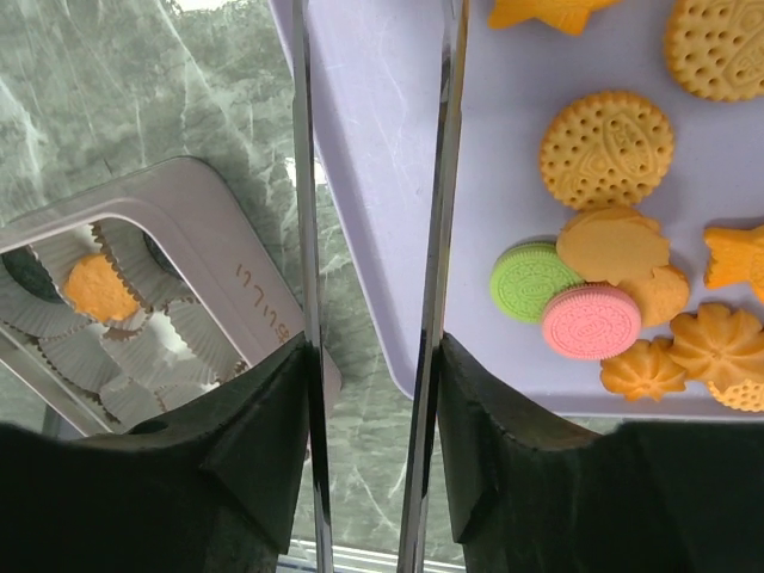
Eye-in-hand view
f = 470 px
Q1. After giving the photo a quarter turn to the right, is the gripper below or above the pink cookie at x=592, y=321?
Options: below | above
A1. above

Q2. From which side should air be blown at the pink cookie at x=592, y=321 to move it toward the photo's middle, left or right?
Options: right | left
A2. right

